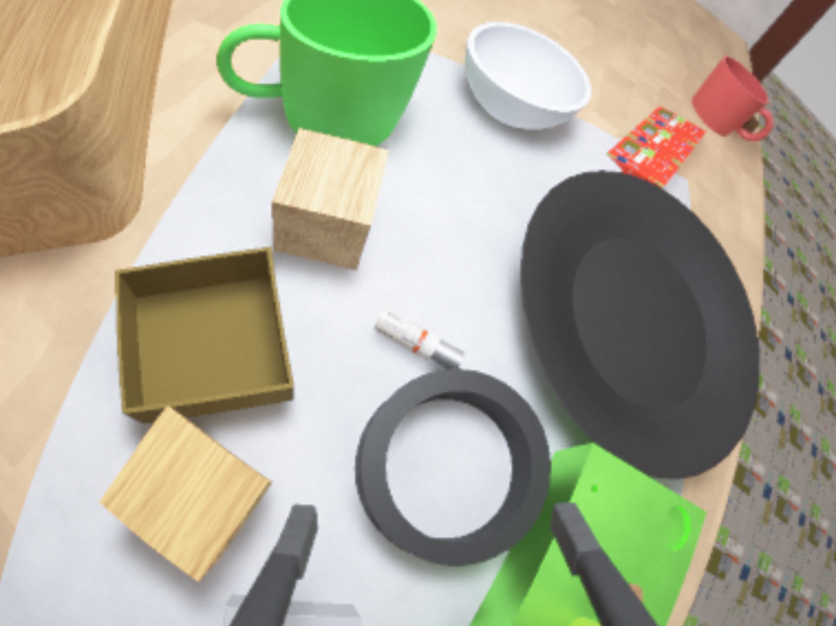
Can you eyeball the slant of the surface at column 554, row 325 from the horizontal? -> 24 deg
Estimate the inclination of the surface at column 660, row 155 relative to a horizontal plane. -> 19 deg
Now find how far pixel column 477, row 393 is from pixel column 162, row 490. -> 0.155 m
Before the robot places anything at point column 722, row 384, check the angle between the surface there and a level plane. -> 23 deg
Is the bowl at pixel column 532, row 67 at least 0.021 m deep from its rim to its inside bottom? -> yes
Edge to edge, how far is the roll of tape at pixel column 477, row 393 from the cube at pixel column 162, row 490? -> 0.042 m
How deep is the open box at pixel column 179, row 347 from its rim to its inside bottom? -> 0.032 m
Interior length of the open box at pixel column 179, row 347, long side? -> 0.077 m
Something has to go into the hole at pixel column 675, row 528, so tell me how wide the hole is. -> 0.026 m
